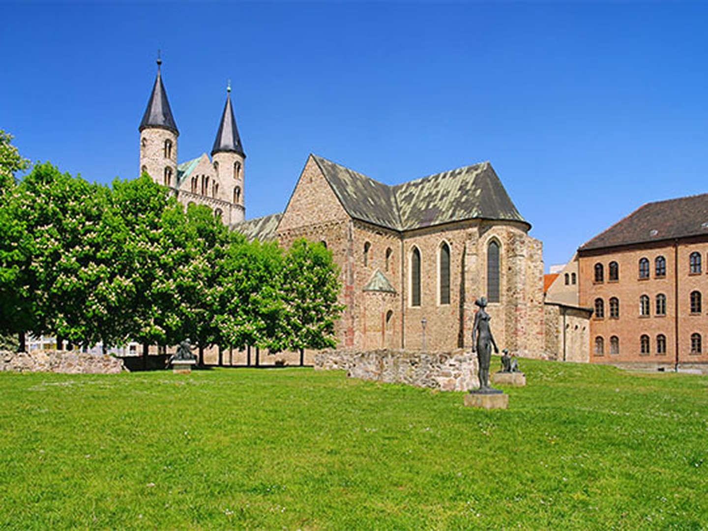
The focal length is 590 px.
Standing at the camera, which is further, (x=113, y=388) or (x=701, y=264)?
(x=701, y=264)

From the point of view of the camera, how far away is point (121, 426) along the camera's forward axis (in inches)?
463

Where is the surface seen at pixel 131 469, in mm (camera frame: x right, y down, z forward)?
(-3333, 3054, 8820)

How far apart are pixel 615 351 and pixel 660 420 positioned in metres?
42.5

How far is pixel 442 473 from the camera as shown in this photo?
29.5 ft

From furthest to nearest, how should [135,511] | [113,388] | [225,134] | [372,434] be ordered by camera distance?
1. [225,134]
2. [113,388]
3. [372,434]
4. [135,511]

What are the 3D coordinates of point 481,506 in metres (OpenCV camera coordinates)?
(1.66, 3.13, 7.66)

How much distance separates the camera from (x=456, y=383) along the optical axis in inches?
787

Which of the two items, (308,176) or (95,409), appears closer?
(95,409)

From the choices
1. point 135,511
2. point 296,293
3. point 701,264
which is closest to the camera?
point 135,511

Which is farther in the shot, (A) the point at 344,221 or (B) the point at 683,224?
(B) the point at 683,224

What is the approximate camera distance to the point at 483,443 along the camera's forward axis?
35.7 feet

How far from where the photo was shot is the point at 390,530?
6.85 m

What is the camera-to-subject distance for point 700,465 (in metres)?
9.49

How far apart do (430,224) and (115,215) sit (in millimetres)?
22962

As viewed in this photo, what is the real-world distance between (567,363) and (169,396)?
24908 mm

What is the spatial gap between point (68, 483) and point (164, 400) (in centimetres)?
740

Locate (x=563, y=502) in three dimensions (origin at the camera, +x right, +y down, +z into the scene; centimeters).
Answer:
(279, 315, 786)

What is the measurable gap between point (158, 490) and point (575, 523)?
5374mm

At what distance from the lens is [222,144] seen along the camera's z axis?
76500 mm

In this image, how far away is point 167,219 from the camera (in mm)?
31281

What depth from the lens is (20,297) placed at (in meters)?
27.0

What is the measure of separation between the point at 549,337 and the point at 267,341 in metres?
22.4
